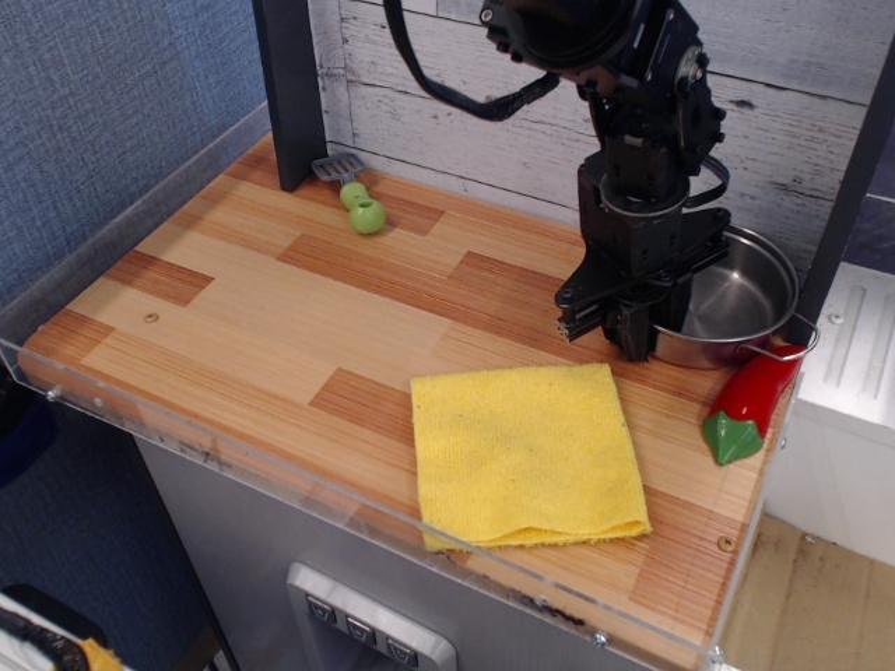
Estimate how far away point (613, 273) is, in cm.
42.0
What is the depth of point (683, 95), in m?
0.329
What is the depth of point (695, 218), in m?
0.434
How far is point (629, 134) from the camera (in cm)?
36.3
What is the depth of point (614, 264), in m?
0.424
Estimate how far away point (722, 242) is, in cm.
44.4
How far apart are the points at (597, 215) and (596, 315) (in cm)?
5.0
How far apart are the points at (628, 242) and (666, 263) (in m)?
0.028
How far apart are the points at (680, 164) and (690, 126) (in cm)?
2.6
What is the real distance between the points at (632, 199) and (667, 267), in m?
0.048
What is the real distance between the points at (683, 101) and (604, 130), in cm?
4.4
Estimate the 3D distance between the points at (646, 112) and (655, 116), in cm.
0.5
